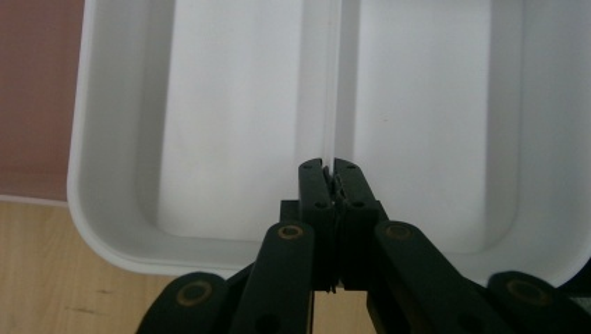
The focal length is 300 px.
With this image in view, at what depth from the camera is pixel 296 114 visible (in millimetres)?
201

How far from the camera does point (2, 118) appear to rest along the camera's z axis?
0.275 metres

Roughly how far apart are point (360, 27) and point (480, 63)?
83 millimetres

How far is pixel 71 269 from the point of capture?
0.279m

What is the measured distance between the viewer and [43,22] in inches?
10.76

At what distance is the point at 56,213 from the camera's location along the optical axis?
0.280 metres

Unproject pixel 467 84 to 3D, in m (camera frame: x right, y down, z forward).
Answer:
(0.114, -0.055, 0.199)

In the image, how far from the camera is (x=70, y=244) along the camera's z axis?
0.915ft

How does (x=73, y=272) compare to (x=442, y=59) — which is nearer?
(x=442, y=59)

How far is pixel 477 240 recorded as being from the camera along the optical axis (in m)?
0.194

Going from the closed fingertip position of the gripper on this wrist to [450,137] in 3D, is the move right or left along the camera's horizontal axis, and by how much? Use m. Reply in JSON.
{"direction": "right", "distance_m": 0.093}

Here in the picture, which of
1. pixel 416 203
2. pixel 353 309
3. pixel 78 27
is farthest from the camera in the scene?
pixel 78 27

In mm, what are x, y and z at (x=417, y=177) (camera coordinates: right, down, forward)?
(80, 7, 198)

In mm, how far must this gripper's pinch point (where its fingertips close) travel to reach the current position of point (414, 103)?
122

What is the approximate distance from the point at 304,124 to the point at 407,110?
6.9 cm

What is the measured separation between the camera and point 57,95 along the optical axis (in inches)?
10.75

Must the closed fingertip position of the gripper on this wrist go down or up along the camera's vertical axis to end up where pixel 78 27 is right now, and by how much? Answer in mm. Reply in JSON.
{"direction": "up", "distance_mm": 135}

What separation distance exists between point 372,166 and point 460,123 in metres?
0.065

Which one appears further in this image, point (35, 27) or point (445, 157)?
point (35, 27)

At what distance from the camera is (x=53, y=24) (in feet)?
0.897

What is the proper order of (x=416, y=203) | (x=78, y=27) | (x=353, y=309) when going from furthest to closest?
(x=78, y=27)
(x=353, y=309)
(x=416, y=203)

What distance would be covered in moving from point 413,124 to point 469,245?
86 millimetres

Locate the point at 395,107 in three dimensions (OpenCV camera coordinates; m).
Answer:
(0.066, -0.040, 0.201)

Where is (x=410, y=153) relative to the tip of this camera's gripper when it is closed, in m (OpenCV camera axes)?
(0.066, -0.016, 0.086)

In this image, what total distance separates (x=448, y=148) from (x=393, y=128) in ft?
0.124

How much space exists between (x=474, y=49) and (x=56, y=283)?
39.9 cm
